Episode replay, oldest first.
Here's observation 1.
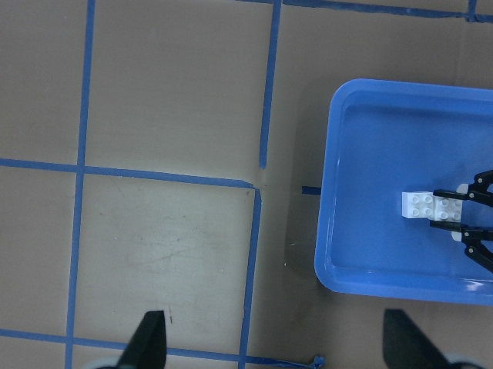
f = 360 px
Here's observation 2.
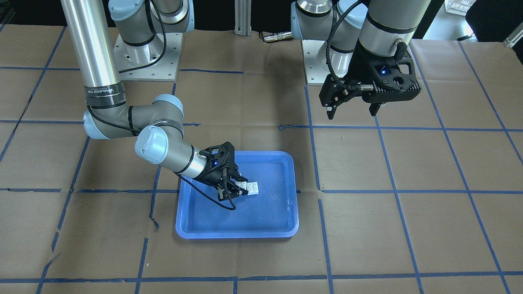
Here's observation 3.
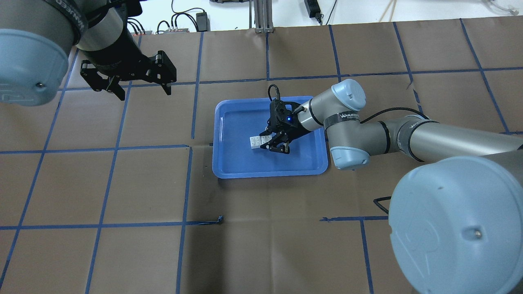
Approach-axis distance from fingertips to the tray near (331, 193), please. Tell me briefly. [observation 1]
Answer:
Around 28.2 centimeters forward.
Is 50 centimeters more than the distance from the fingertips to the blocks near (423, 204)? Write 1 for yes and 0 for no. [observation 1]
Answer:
1
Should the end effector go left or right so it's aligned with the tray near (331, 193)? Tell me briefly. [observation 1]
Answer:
Right for the tray near (331, 193).
